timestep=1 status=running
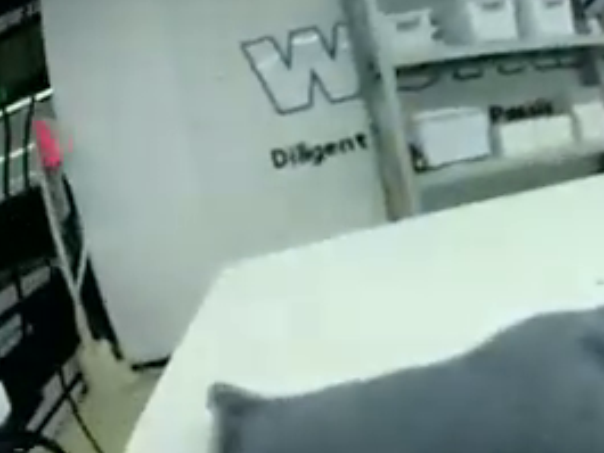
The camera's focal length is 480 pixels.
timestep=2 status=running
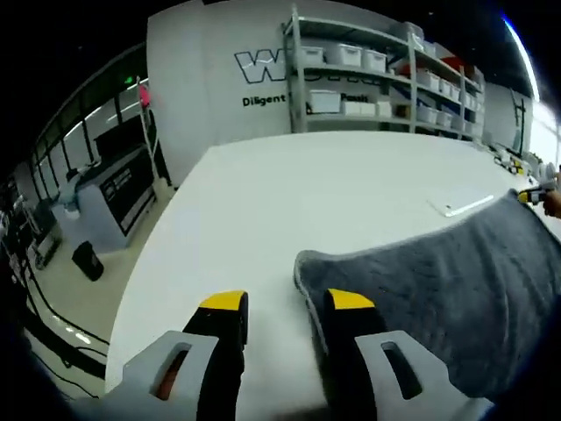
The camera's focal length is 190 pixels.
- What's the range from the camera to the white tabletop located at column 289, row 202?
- The depth is 27 cm.
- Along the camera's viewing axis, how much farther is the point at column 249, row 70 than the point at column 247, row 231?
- Looks like 153 cm.
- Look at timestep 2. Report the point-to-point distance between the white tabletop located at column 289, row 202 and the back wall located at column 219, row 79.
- Just about 225 cm.
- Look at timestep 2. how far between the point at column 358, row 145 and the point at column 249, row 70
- I'd say 202 cm.
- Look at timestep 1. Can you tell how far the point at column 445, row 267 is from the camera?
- Close to 62 cm.
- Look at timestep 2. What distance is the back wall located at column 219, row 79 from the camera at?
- That's 172 cm.
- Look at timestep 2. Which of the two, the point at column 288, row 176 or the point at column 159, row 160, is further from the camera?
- The farther one is the point at column 159, row 160.
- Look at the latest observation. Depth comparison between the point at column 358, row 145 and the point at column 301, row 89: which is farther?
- The point at column 301, row 89, I'd say.
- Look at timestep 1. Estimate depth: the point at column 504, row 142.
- It's about 232 cm away.
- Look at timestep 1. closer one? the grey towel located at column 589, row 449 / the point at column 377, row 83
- The grey towel located at column 589, row 449 is closer to the camera.
